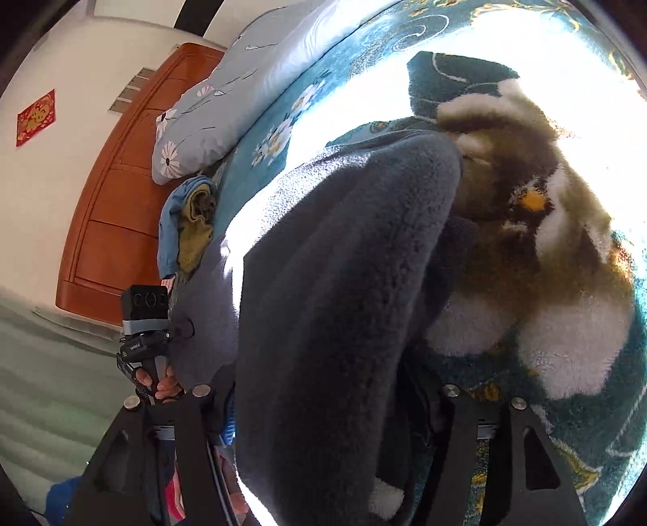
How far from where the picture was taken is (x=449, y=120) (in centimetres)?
11.3

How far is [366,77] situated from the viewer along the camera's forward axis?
0.199m

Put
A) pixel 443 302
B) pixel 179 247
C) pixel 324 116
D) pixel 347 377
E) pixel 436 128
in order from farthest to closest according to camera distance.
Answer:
1. pixel 179 247
2. pixel 324 116
3. pixel 436 128
4. pixel 443 302
5. pixel 347 377

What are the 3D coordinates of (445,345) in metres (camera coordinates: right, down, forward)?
(0.053, 0.029, 0.095)

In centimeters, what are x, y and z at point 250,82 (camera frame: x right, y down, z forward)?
(-21.9, -59.5, 55.8)

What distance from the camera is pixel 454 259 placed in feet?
0.318

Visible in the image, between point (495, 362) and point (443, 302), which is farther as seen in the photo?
point (443, 302)

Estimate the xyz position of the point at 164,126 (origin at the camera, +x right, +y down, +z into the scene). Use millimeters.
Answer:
(-666, -642, 744)

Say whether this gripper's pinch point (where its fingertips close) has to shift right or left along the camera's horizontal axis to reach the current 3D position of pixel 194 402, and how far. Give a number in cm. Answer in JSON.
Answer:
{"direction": "left", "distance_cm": 4.6}

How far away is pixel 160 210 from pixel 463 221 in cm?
115.3

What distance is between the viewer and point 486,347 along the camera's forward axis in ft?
0.263

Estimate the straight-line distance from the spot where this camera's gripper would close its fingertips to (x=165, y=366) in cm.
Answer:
29.1

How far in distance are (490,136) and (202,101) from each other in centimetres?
103.2

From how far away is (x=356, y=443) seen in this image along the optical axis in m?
0.067

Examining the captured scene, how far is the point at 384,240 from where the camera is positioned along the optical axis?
0.081 metres

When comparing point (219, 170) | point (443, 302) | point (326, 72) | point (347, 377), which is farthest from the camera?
point (219, 170)

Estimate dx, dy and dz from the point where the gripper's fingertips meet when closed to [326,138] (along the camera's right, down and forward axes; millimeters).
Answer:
(2, -180, 98)

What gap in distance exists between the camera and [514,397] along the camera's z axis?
0.063 m

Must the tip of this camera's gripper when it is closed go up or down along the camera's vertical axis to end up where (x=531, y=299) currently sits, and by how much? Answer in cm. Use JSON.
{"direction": "up", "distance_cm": 2.9}

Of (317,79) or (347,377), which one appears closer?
(347,377)

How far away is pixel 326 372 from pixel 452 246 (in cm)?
7.3

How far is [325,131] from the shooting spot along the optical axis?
23.2cm

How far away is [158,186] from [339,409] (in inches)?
46.89

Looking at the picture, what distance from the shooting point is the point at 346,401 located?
72 millimetres

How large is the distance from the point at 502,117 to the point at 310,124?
24.3 centimetres

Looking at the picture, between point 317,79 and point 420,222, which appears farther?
point 317,79

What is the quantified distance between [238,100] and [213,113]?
0.185 m
